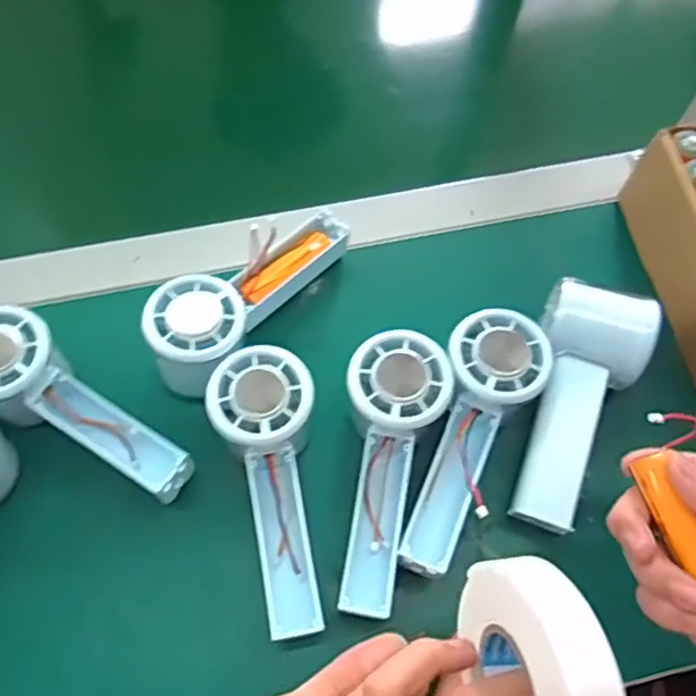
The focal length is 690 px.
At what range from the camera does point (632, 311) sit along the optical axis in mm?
411

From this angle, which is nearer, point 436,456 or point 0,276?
point 436,456

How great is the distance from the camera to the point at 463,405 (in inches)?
15.66

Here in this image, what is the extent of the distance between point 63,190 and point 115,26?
263mm

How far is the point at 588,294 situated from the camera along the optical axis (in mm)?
420

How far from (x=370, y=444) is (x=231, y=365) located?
9.0cm

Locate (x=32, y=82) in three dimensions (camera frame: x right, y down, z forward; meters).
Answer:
(-0.471, -0.396, 0.986)

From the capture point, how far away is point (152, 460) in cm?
40.3

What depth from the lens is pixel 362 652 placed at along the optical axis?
1.014ft

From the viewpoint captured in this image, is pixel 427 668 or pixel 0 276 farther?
pixel 0 276

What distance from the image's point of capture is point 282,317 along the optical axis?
0.455 metres

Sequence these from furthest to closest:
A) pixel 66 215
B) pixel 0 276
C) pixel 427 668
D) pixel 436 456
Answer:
pixel 66 215 > pixel 0 276 > pixel 436 456 > pixel 427 668

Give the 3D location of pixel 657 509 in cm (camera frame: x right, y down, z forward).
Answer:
(14.4, 7.5, 33.1)

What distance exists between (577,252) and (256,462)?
28.4 centimetres

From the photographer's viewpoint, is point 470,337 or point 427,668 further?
point 470,337

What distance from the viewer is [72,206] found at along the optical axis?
1082 millimetres

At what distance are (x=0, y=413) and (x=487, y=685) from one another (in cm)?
30.5

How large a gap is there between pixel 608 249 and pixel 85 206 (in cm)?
86.6

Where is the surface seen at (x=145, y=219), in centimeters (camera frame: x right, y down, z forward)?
(-34.3, -21.7, 113.4)

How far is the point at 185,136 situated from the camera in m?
1.109

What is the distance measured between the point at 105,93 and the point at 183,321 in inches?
31.95

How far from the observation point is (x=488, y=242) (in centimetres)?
51.1

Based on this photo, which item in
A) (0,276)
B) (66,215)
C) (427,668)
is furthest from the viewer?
(66,215)
